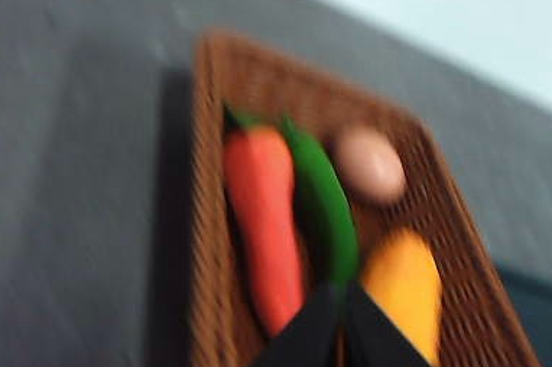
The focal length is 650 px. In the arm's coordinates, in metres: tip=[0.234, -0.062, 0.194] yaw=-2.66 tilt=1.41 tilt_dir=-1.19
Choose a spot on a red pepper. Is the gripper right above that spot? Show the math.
Red pepper: pixel (265, 230)
Spot straight below the gripper: below the image
Gap right in the image ≈ 0.034 m
Gap up in the image ≈ 0.185 m
Image right, in the arm's axes = (cos(yaw), sin(yaw)) = (cos(-2.66), sin(-2.66)) = (-0.886, -0.463)
Image up, in the arm's axes = (-sin(yaw), cos(yaw)) = (0.463, -0.886)
Move = gap right × image right + gap up × image up = 0.034 × (-0.886, -0.463) + 0.185 × (0.463, -0.886) = (0.056, -0.180) m
Target = tip + move = (0.234, -0.062) + (0.056, -0.180) = (0.290, -0.242) m
Distance to move = √(0.056² + (-0.180)²) = 0.189 m
Lined up (within 0.02 m)? 0.189 ≥ 0.02, so no
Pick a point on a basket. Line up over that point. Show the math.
Basket: pixel (216, 230)
Spot straight below the gripper: below the image
Gap right in the image ≈ 0.002 m
Gap up in the image ≈ 0.141 m
Image right, in the arm's axes = (cos(yaw), sin(yaw)) = (cos(-2.66), sin(-2.66)) = (-0.886, -0.463)
Image up, in the arm's axes = (-sin(yaw), cos(yaw)) = (0.463, -0.886)
Move = gap right × image right + gap up × image up = 0.002 × (-0.886, -0.463) + 0.141 × (0.463, -0.886) = (0.064, -0.126) m
Target = tip + move = (0.234, -0.062) + (0.064, -0.126) = (0.298, -0.188) m
Distance to move = √(0.064² + (-0.126)²) = 0.141 m
Lined up already (within 0.02 m)? 0.141 ≥ 0.02, so no
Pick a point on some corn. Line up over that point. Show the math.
Corn: pixel (402, 291)
Spot straight below the gripper: below the image
Gap right in the image ≈ 0.108 m
Gap up in the image ≈ 0.165 m
Image right, in the arm's axes = (cos(yaw), sin(yaw)) = (cos(-2.66), sin(-2.66)) = (-0.886, -0.463)
Image up, in the arm's axes = (-sin(yaw), cos(yaw)) = (0.463, -0.886)
Move = gap right × image right + gap up × image up = 0.108 × (-0.886, -0.463) + 0.165 × (0.463, -0.886) = (-0.019, -0.196) m
Target = tip + move = (0.234, -0.062) + (-0.019, -0.196) = (0.215, -0.258) m
Distance to move = √((-0.019)² + (-0.196)²) = 0.197 m
Lined up already (within 0.02 m)? 0.197 ≥ 0.02, so no
